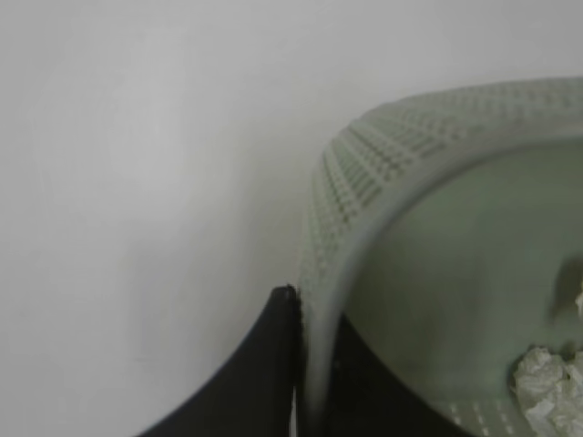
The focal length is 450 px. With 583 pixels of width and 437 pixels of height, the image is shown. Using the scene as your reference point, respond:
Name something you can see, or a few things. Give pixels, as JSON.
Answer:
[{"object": "basket wall", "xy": [364, 174]}]

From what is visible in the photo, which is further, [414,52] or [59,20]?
[414,52]

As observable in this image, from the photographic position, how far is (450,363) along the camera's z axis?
0.193 meters

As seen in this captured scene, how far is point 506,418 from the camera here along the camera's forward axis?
0.194 meters

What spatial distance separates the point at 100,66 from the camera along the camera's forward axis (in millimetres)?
188

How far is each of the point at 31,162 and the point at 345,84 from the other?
14.1cm

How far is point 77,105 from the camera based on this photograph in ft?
0.619

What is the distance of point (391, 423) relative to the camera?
6.3 centimetres

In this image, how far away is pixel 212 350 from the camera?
0.218 metres

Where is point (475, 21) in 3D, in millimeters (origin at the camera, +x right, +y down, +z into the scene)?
(87, -86, 214)

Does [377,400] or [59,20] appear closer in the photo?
[377,400]

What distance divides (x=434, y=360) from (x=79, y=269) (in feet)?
0.522

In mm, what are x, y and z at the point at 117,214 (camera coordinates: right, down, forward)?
(-77, 5, 199)

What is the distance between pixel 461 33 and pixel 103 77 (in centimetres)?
16.3

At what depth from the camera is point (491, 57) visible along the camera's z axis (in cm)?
21.7

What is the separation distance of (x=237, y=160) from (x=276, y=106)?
0.031 metres

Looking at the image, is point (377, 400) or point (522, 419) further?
point (522, 419)

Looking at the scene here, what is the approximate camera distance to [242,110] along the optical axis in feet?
0.663
